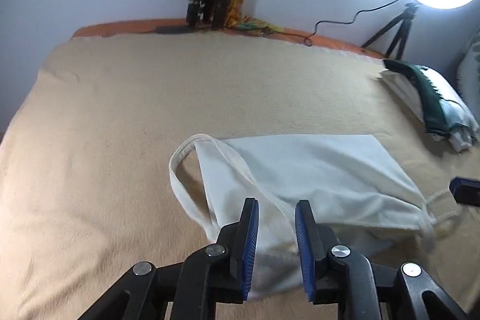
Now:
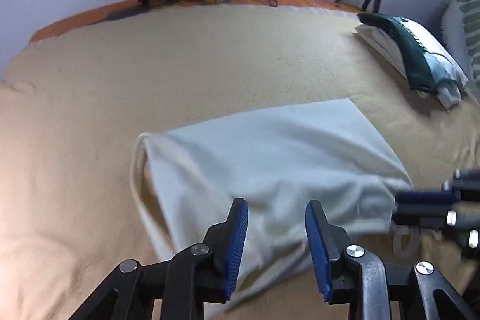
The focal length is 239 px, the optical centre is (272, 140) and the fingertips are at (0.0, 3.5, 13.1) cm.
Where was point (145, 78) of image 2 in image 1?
[192, 91]
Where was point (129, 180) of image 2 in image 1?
[173, 177]
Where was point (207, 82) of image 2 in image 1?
[248, 104]
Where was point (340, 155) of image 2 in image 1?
[365, 180]
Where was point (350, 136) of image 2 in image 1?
[372, 166]
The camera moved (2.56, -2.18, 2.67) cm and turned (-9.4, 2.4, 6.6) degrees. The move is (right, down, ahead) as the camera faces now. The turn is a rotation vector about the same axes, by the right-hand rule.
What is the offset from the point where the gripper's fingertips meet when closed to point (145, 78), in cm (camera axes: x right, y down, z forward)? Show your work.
In image 1: (192, 91)
Lens distortion: too large to triangulate
Depth by eye ≈ 23.1 cm
Right of the camera ≈ -14.1 cm
Down from the camera ≈ -6.9 cm
Offset = (right, down, depth) - fingertips = (-14.1, -6.9, 23.1) - (0.0, 3.5, 13.1) = (-14.1, -10.4, 10.0) cm
Between the fingers? no
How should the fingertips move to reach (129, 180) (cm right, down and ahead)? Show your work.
In image 1: (173, 177)
Lens distortion: too large to triangulate
Depth by eye ≈ 17.1 cm
Right of the camera ≈ -11.8 cm
Down from the camera ≈ 3.3 cm
Offset = (right, down, depth) - fingertips = (-11.8, 3.3, 17.1) - (0.0, 3.5, 13.1) = (-11.8, -0.2, 4.0) cm
Between the fingers? no
